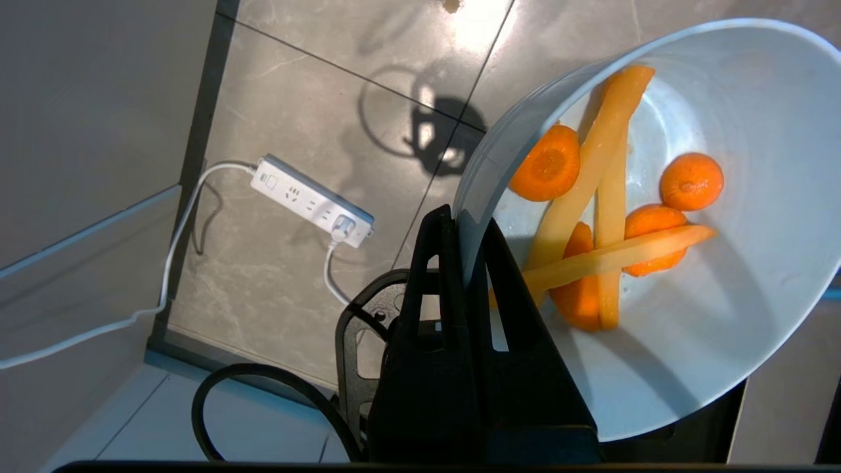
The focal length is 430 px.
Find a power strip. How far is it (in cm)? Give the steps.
Location: (278, 181)
Edges: (257, 168), (369, 235)
Apparent size = √((369 − 257)² + (235 − 168)²) = 131 px
Actual size ≈ 21.6 cm
Distance = focal length × actual size ÷ apparent size = 430 × 21.6 ÷ 131 = 70.9 cm
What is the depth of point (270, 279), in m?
0.821
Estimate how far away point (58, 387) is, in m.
0.543
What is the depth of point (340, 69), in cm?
66.4
